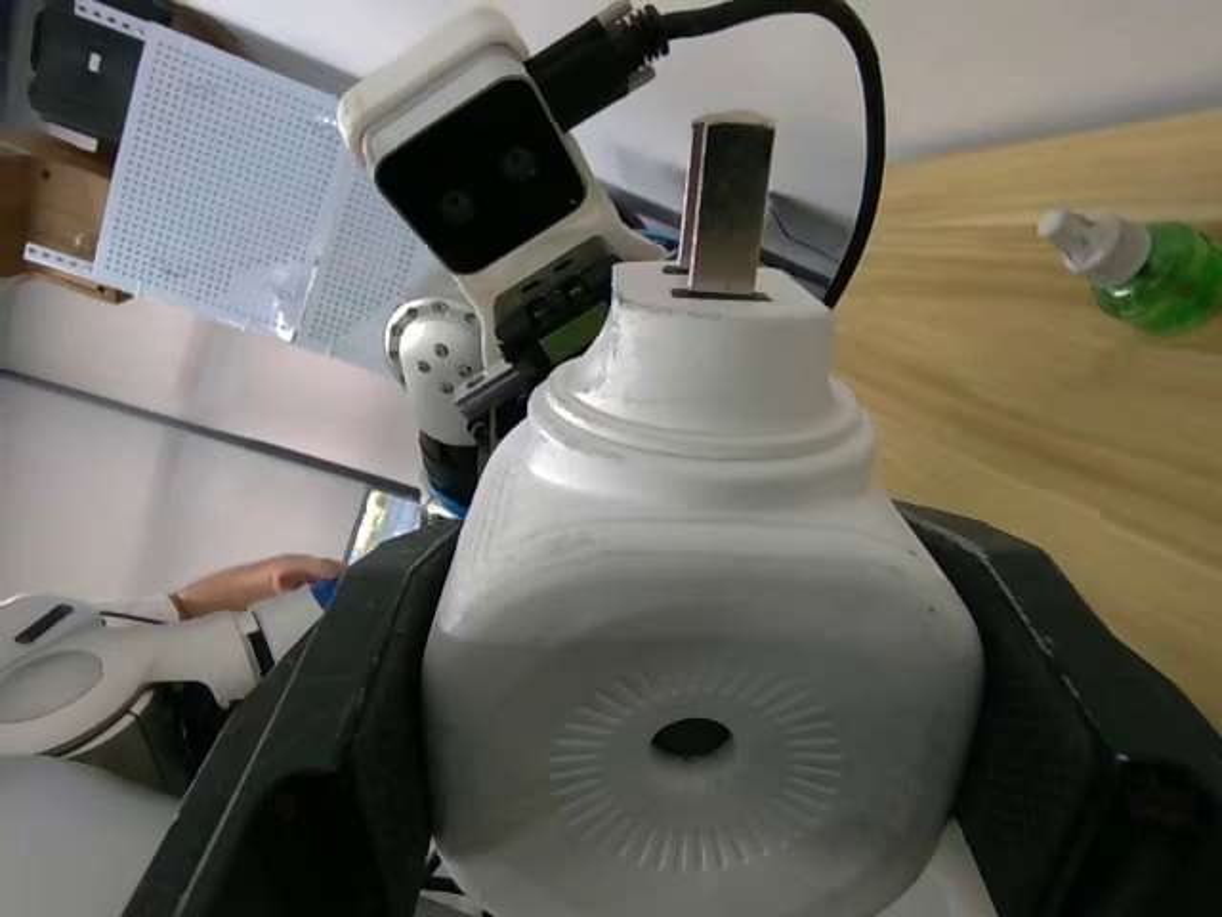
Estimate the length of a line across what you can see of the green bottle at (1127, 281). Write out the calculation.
Physical size ~ 4.0 cm
Edges: (1123, 319), (1135, 225)
Apparent size = sqrt((1135 - 1123)**2 + (319 - 225)**2) = 95 px
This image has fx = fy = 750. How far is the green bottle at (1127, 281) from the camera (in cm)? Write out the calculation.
Distance = focal length * physical size / apparent size = 750 * 4.0 / 95 = 31.6 cm
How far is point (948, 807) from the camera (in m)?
0.079
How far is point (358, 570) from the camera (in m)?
0.079
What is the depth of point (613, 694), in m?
0.070
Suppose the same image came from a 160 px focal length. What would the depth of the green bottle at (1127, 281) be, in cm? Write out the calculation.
Distance = focal length * physical size / apparent size = 160 * 4.0 / 95 = 6.7 cm
